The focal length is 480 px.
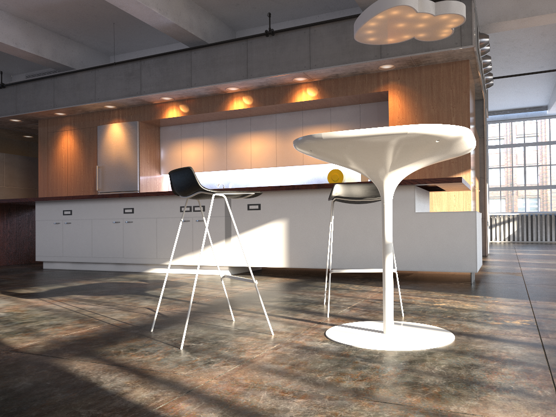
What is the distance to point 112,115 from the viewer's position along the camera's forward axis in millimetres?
8796

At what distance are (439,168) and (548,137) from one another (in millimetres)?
9657

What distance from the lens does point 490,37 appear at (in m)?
8.83

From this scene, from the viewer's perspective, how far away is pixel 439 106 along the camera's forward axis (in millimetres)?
6476

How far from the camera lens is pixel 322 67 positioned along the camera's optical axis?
664cm

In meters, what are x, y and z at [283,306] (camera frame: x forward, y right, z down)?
(3.24, -0.10, 0.59)

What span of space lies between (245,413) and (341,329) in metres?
1.15

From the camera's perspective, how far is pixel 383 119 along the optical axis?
7346 mm

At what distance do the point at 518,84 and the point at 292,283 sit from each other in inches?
391

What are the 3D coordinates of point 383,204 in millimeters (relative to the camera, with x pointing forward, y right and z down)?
(2372, 420, -69)

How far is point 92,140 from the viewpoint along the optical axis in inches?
354

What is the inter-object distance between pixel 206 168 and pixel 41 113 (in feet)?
11.0

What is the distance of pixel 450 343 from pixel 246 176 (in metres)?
6.72

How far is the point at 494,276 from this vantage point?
5004mm

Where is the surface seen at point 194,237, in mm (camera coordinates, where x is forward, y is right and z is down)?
(5513, -1196, 206)

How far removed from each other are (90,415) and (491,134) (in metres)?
15.3

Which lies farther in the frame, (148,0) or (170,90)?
(170,90)

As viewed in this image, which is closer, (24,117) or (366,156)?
(366,156)

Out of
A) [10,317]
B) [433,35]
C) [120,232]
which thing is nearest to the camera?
[10,317]

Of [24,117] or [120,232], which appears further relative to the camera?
[24,117]

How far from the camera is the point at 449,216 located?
4.39m

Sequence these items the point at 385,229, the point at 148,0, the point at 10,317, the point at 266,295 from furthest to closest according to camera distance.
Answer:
the point at 148,0 > the point at 266,295 > the point at 10,317 > the point at 385,229

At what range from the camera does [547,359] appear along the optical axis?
6.27 ft
